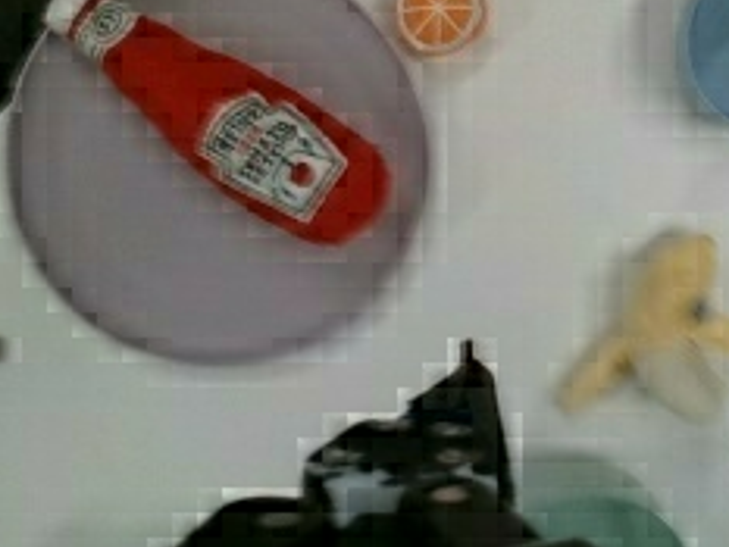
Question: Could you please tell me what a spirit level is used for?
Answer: A spirit level is used to check whether a surface is perfectly horizontal or vertical.

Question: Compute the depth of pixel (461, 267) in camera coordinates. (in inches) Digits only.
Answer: 22.6

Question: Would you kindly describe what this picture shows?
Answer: A black gripper is seen over a white surface with a red ketchup bottle on a round greyish plate, an orange slice, a peeled banana, and partly visible blue and green items.

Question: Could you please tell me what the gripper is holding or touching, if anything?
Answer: The gripper does not appear to be holding anything.

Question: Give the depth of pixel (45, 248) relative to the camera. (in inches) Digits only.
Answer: 23.2

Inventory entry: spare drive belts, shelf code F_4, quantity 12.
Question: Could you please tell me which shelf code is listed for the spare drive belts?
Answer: The spare drive belts are listed under shelf code F_4.

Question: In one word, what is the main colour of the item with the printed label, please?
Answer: Red

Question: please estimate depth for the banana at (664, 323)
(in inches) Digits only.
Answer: 22.2

